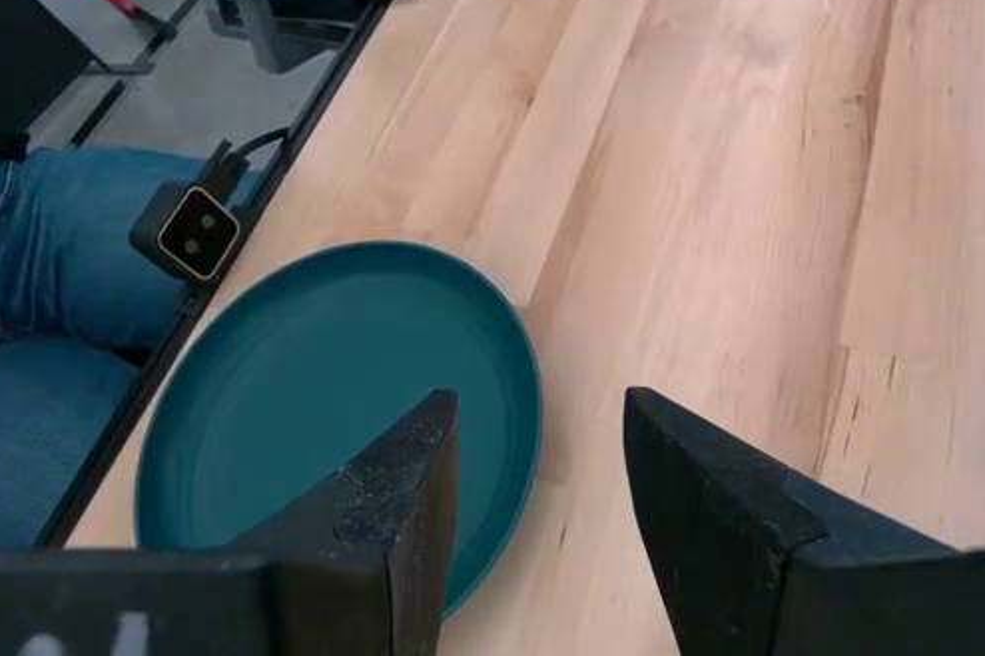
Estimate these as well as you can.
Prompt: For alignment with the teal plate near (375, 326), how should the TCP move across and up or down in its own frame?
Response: Left 0.070 metres, down 0.074 metres

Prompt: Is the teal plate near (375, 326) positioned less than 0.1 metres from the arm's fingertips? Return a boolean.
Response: False

